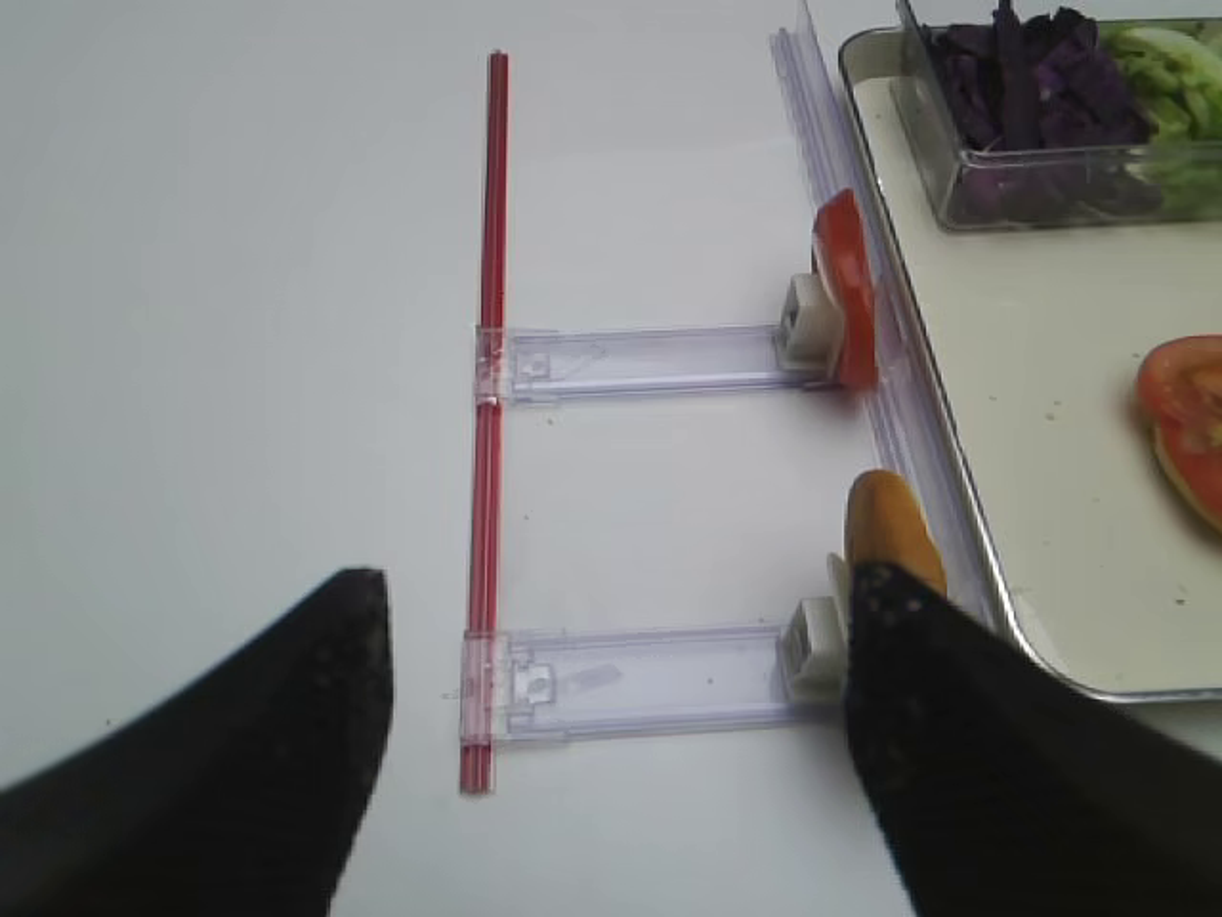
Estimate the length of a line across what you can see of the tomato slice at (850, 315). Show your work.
Actual size ≈ 8.0 cm
Edges: (831, 200), (862, 388)
Apparent size = sqrt((862 - 831)^2 + (388 - 200)^2) = 191 px
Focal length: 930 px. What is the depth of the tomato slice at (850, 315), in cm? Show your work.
Distance from the camera = focal length * actual size / apparent size = 930 * 8.0 / 191 = 39.0 cm
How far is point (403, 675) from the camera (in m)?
0.336
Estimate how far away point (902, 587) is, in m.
0.107
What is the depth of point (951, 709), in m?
0.088
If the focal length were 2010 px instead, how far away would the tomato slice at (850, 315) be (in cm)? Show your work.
Distance from the camera = focal length * actual size / apparent size = 2010 * 8.0 / 191 = 84.2 cm
